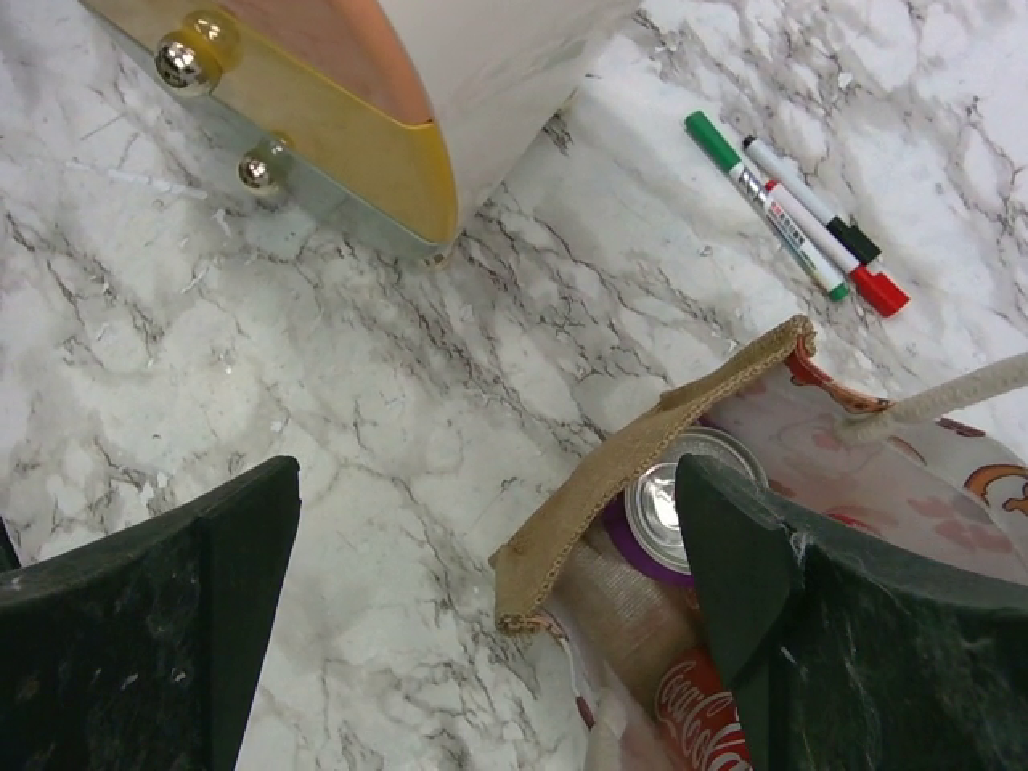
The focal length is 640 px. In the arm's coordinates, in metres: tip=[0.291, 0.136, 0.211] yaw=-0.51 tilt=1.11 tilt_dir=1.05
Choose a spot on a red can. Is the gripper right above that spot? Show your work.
Red can: at (697, 715)
Where the gripper would land: (493, 505)
Gap right in the image ~ 0.083 m
Gap up in the image ~ -0.089 m
Image right, in the arm's axes = (cos(yaw), sin(yaw)) = (cos(-0.51), sin(-0.51)) = (0.873, -0.488)
Image up, in the arm's axes = (-sin(yaw), cos(yaw)) = (0.488, 0.873)
Move = gap right * image right + gap up * image up = 0.083 * (0.873, -0.488) + (-0.089) * (0.488, 0.873) = (0.029, -0.118) m
New position = tip + move = (0.291, 0.136) + (0.029, -0.118) = (0.320, 0.018) m
Distance to move = sqrt(0.029**2 + (-0.118)**2) = 0.122 m
Lined up (within 0.02 m)? 0.122 >= 0.02, so no
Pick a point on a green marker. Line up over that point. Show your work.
Green marker: at (823, 272)
Where the gripper would land: (493, 505)
Gap right in the image ~ 0.190 m
Gap up in the image ~ 0.128 m
Image right, in the arm's axes = (cos(yaw), sin(yaw)) = (cos(-0.51), sin(-0.51)) = (0.873, -0.488)
Image up, in the arm's axes = (-sin(yaw), cos(yaw)) = (0.488, 0.873)
Move = gap right * image right + gap up * image up = 0.190 * (0.873, -0.488) + 0.128 * (0.488, 0.873) = (0.228, 0.019) m
New position = tip + move = (0.291, 0.136) + (0.228, 0.019) = (0.519, 0.155) m
Distance to move = sqrt(0.228**2 + 0.019**2) = 0.229 m
Lined up before the move (within 0.02 m)? 0.229 >= 0.02, so no
